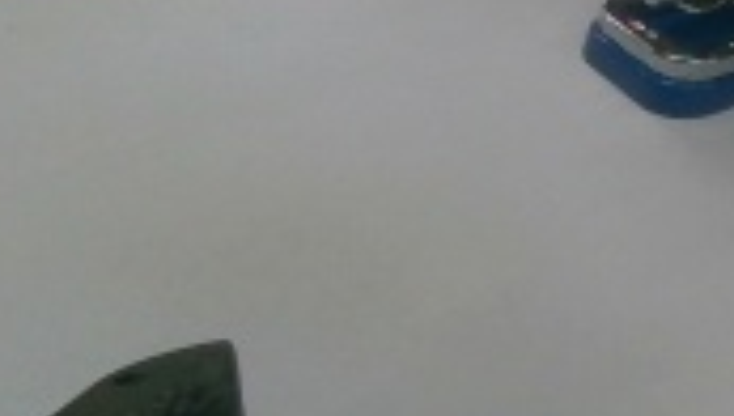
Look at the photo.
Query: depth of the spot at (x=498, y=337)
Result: 8.1 in
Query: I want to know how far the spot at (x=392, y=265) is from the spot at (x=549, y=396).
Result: 2.2 in
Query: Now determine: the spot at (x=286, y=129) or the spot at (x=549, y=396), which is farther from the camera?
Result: The spot at (x=286, y=129)
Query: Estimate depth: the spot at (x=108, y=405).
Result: 3.3 in
